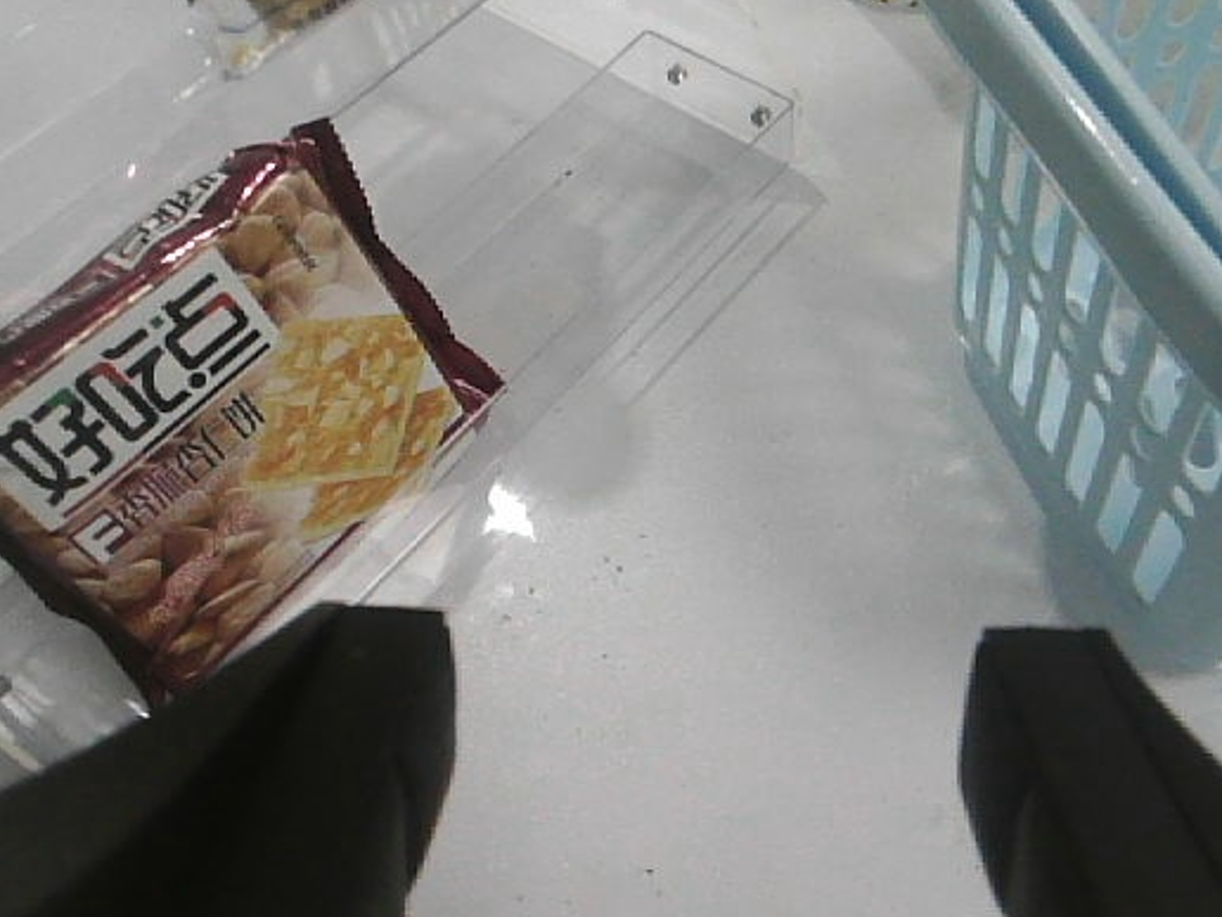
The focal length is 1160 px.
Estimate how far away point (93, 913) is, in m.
0.067
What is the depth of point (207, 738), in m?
0.084
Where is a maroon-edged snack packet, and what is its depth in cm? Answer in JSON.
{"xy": [242, 380], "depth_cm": 33.2}
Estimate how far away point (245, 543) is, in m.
0.350
